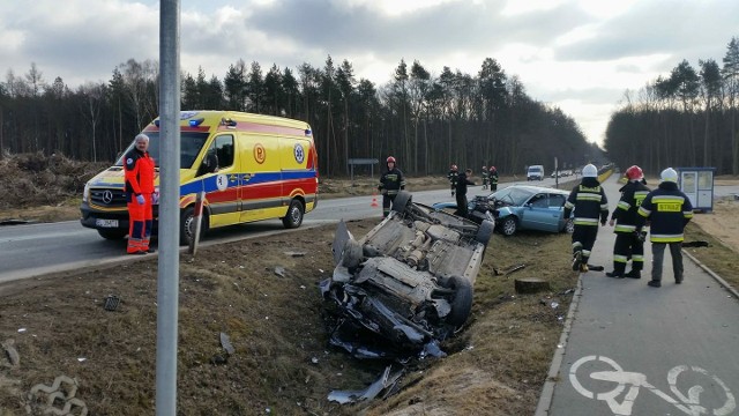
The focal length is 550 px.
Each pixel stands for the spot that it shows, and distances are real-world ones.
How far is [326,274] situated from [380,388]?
4003 millimetres

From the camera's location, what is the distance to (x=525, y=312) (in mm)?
7547

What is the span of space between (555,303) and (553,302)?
7 cm

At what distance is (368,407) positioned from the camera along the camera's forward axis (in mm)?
5914

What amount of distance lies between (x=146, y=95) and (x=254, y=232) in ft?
168

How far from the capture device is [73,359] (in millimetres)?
5156

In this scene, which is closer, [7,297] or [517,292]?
[7,297]

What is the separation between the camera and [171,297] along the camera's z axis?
7.22 ft

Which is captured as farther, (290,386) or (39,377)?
(290,386)

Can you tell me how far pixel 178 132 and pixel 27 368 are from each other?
12.6ft

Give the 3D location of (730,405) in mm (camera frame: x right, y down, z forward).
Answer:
(3064, 1672, 4656)

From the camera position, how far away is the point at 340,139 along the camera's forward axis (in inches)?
2447

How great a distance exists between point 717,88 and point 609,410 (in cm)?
7704

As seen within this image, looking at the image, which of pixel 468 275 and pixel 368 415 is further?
pixel 468 275

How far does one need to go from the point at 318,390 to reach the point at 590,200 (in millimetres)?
5746

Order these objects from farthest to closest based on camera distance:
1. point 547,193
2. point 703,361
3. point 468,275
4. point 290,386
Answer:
point 547,193
point 468,275
point 290,386
point 703,361

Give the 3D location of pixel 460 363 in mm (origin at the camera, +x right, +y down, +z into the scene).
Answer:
(983, 1685, 5949)

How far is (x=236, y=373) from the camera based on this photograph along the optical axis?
249 inches

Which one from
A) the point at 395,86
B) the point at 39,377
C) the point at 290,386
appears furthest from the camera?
the point at 395,86

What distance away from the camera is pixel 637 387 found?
16.4ft

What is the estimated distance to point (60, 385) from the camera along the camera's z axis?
4781mm

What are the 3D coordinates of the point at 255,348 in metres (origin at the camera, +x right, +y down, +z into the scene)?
(-1.43, 1.76, 6.89)

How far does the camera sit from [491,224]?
1007 centimetres
